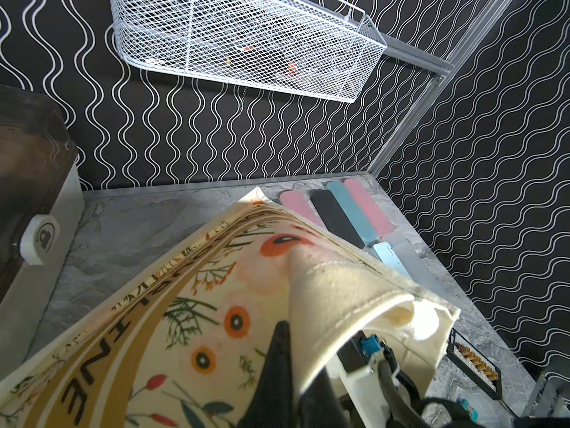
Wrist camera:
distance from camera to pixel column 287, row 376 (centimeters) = 7
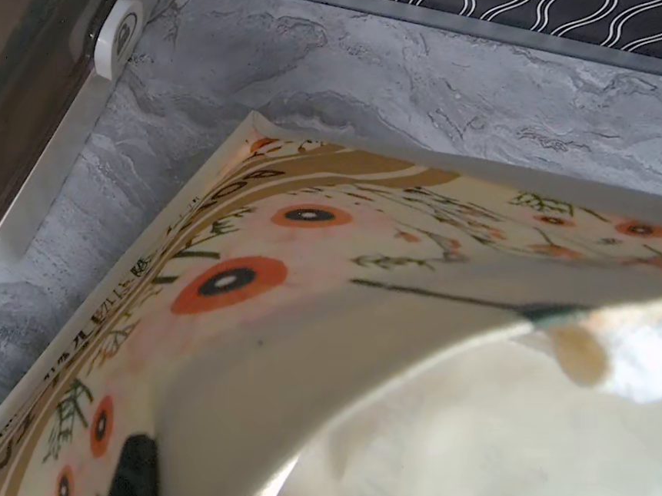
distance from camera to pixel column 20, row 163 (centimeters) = 26
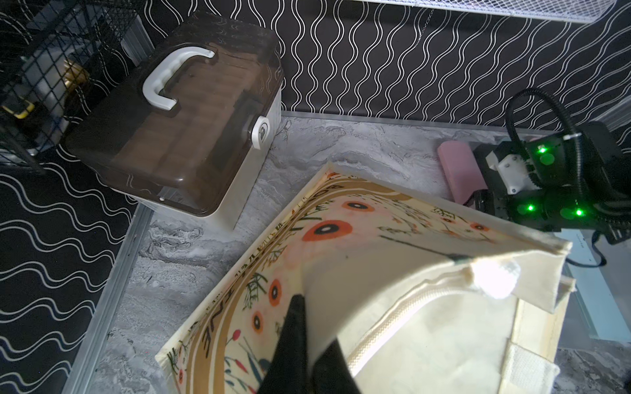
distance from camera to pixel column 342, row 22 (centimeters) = 44
